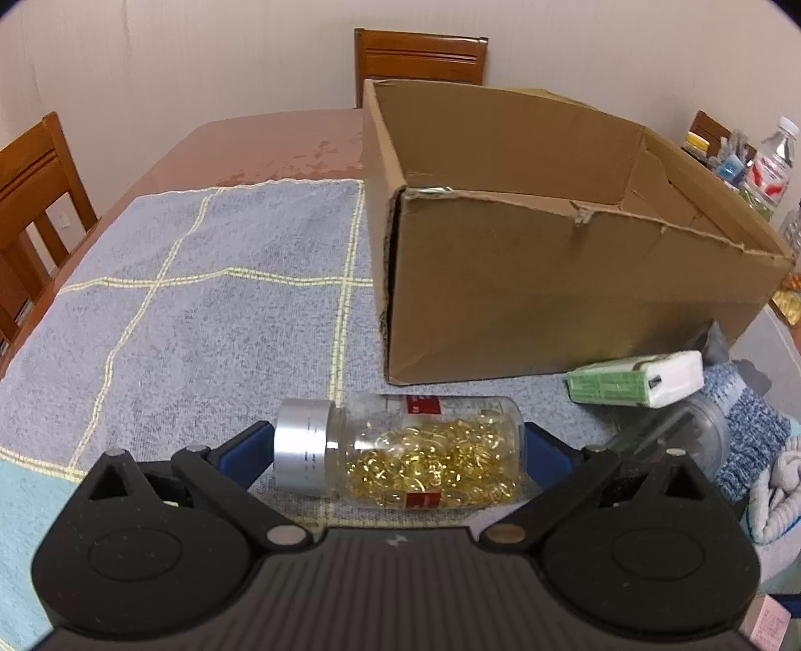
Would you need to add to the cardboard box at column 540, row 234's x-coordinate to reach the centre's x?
no
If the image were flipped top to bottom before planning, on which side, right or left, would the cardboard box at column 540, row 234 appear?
right
